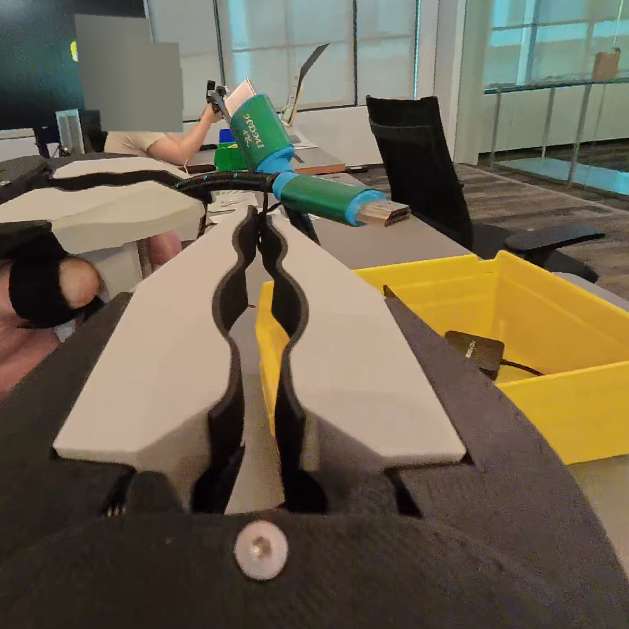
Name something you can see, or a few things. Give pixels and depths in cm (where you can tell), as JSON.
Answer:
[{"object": "yellow bin", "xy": [578, 426], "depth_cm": 35.6}, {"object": "plugs", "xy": [256, 133], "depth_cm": 14.3}, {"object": "black chair", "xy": [413, 161], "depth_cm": 125.0}, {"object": "small black switch", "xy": [474, 346]}]

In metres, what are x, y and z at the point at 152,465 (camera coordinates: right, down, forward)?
(-0.025, 0.022, 0.064)

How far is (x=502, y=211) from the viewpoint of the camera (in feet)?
11.457

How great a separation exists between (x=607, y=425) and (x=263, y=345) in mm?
285

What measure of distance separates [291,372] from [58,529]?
0.134 ft

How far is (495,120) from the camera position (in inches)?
193.72

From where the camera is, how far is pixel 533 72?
4.981m

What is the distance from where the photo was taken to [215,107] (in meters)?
1.882

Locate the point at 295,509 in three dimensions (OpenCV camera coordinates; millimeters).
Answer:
(-19, 141, 345)

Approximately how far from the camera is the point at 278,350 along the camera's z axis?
1.588 feet

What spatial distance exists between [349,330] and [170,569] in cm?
5.1

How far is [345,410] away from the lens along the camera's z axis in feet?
0.244

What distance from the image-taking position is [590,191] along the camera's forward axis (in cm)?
386.7

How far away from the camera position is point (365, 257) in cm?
93.4
